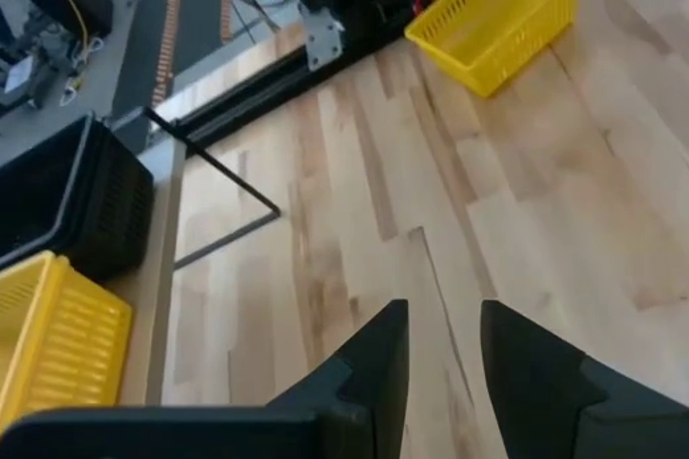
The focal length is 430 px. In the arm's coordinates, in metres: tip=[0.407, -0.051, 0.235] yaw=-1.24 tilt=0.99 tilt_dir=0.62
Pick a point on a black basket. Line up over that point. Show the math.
Black basket: at (65, 199)
Going straight down, the gripper lands at: (562, 444)
Offset right in the image ~ -0.241 m
Offset up in the image ~ 0.122 m
Image right, in the arm's axes = (cos(yaw), sin(yaw)) = (cos(-1.24), sin(-1.24)) = (0.325, -0.946)
Image up, in the arm's axes = (-sin(yaw), cos(yaw)) = (0.946, 0.325)
Move = offset right * image right + offset up * image up = -0.241 * (0.325, -0.946) + 0.122 * (0.946, 0.325) = (0.037, 0.268) m
New position = tip + move = (0.407, -0.051) + (0.037, 0.268) = (0.444, 0.217) m
Length of the move = sqrt(0.037**2 + 0.268**2) = 0.271 m
Lined up already (within 0.02 m)? 0.271 >= 0.02, so no
